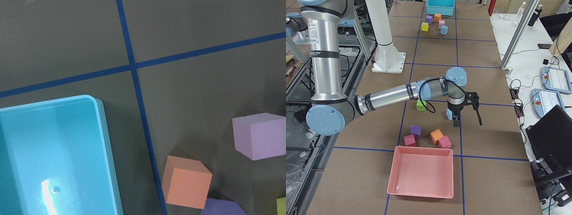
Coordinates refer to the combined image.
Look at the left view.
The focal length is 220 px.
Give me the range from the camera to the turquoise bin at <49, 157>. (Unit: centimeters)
36.3cm
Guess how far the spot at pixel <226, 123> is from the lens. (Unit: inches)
14.8in
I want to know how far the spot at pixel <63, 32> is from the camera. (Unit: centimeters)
35.1cm
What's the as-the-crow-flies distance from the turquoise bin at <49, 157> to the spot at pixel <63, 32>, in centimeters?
20.6cm
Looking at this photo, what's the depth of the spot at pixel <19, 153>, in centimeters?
36.0cm
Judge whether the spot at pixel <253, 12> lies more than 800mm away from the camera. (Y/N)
N
